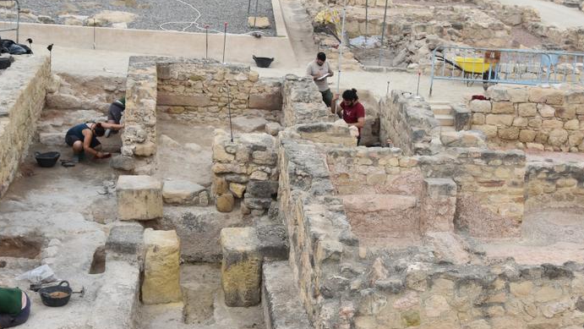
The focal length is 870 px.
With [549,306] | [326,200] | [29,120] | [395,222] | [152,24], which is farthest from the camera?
[152,24]

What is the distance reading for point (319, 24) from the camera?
22.0 m

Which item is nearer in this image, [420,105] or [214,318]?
[214,318]

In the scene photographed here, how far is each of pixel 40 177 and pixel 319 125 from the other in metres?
3.97

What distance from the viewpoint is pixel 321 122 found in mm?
11592

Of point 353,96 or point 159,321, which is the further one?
point 353,96

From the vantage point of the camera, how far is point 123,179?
10.7m

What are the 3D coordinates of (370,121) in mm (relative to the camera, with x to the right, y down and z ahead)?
(1373, -753, 15135)

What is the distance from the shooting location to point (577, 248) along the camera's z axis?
1024cm

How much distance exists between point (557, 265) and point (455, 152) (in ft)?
12.8

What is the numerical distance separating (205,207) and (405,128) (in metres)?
3.20

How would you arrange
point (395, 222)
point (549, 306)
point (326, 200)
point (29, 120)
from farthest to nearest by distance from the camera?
point (29, 120) → point (395, 222) → point (326, 200) → point (549, 306)

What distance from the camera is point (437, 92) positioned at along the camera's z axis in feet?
54.0

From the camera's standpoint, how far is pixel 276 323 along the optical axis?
7545mm

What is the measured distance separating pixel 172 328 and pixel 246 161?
9.52 feet

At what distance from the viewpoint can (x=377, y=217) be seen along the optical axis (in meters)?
10.1

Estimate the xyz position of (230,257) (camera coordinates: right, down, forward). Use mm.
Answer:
(-637, 959, 9038)

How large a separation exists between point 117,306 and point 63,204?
133 inches

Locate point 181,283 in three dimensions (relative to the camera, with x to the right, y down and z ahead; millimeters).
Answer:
(-1231, 1324, 9749)

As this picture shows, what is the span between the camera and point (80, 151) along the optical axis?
41.5ft

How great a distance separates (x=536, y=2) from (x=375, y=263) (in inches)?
1164

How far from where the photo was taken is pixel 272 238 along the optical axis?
30.4 feet

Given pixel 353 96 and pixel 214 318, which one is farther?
pixel 353 96
